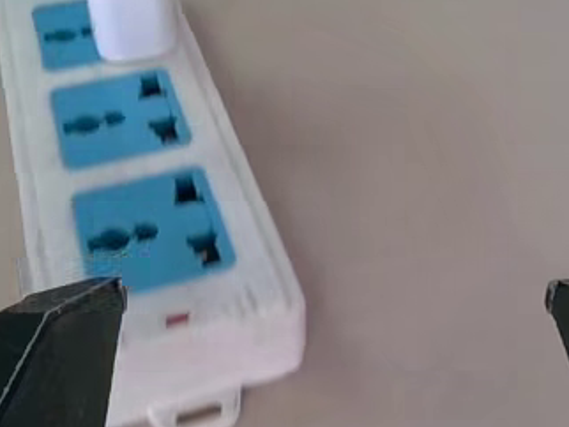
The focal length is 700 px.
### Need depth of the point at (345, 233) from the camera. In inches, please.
8.6 in

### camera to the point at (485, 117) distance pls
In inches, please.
10.1 in

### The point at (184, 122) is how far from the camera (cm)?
19.4 cm

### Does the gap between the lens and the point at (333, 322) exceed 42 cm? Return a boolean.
false

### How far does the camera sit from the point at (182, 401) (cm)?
16.9 cm

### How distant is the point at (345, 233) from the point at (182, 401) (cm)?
7.6 cm

